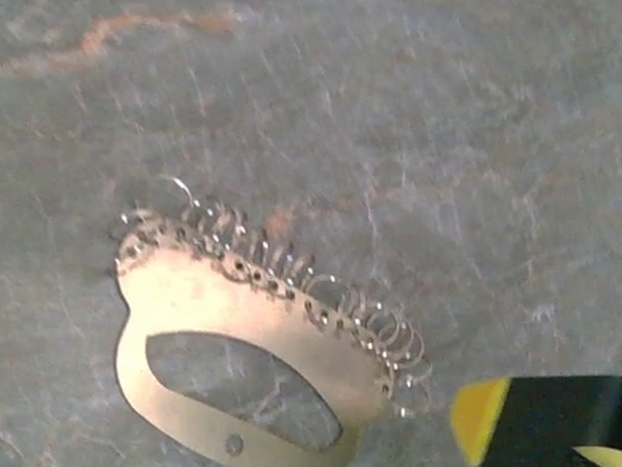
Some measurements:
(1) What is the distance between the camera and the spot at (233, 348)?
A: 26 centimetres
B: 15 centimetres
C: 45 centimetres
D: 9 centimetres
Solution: A
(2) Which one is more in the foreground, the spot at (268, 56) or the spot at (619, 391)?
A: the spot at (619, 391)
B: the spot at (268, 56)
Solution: A
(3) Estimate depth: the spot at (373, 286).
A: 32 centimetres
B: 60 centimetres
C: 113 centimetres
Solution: A
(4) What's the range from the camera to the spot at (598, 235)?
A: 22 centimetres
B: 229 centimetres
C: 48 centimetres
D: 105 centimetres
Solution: C
